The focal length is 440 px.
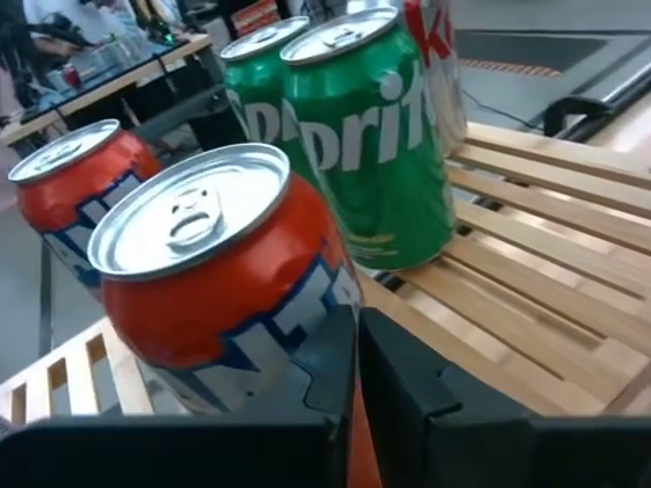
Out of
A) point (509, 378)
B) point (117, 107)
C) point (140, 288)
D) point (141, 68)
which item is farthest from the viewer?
point (117, 107)

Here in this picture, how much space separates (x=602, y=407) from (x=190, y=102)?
261.6 centimetres

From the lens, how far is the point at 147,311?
10.2 centimetres

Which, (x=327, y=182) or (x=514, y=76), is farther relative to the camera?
(x=514, y=76)

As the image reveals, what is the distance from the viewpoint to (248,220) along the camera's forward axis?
0.100 metres

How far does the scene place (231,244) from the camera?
0.099 metres

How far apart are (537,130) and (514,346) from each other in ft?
7.389

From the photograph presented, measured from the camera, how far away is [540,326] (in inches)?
7.54

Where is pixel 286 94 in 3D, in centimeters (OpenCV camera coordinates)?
(-1.7, -6.7, 19.6)

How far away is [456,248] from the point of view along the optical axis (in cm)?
24.3

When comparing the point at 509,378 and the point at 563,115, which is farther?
the point at 563,115

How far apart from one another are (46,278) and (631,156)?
3050 millimetres

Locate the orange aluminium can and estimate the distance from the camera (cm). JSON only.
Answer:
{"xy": [219, 277], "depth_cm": 9.8}

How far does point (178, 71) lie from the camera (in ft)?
8.712

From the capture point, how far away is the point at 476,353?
0.190 metres

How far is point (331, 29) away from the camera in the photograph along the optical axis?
20.1 centimetres

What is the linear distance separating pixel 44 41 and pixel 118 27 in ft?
1.445

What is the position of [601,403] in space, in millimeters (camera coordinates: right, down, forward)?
(100, 58, 159)
